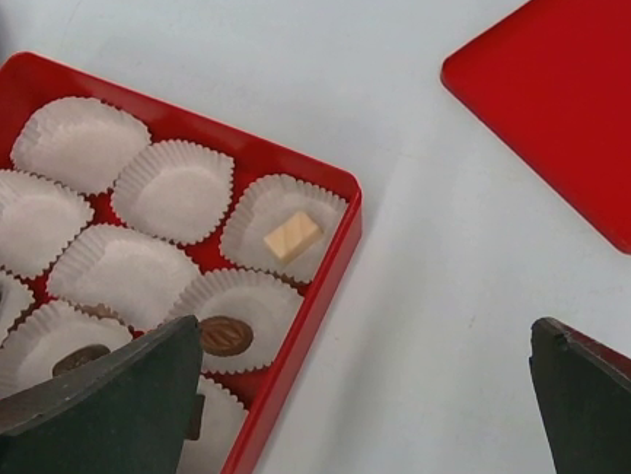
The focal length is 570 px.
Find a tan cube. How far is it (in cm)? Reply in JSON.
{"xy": [298, 232], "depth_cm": 37.1}
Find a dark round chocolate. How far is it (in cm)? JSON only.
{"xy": [223, 337], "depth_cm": 34.6}
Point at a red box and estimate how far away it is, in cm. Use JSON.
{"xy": [29, 82], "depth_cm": 37.9}
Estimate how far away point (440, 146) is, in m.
0.41
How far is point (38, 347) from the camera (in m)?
0.35
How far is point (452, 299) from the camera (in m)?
0.37
